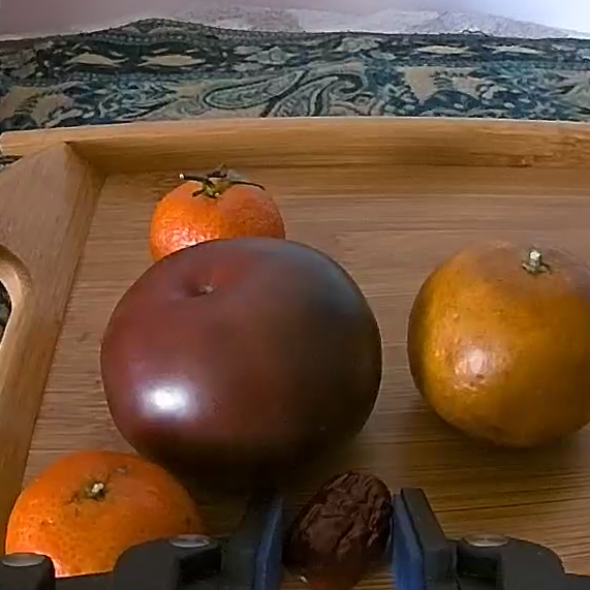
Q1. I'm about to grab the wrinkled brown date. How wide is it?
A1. 1.0 inches.

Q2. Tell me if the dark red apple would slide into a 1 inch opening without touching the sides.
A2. No.

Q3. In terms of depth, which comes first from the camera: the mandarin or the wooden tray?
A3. The mandarin.

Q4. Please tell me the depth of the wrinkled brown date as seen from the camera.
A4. 6.0 inches.

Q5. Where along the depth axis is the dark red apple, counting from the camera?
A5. 6.3 inches.

